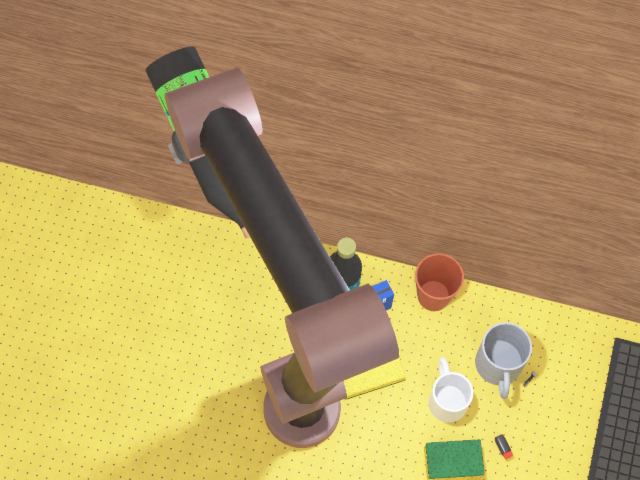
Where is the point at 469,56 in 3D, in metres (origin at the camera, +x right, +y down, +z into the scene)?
(0.382, -0.469, 3.531)

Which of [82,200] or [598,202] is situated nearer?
[82,200]

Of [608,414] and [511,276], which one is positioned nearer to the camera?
[608,414]

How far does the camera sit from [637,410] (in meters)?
2.362

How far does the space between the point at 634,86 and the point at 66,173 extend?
1.443 metres

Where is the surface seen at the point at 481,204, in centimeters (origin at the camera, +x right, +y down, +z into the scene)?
(39.5, -8.7, 338.1)

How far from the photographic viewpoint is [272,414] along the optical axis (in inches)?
91.42

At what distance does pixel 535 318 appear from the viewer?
2433 mm

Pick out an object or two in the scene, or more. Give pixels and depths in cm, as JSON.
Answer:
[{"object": "mug", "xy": [450, 395], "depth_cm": 237.4}, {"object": "sponge", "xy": [454, 460], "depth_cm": 230.3}]

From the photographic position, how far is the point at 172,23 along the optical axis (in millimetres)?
3545

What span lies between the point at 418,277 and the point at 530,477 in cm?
38.7

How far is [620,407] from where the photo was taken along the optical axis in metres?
2.360

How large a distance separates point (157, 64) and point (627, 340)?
94.1 cm

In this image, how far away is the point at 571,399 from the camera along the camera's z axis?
93.73 inches

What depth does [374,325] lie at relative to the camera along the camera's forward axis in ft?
5.335

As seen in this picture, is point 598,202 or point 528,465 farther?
point 598,202

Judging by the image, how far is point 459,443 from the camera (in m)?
2.313

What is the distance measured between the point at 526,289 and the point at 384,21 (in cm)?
79.9
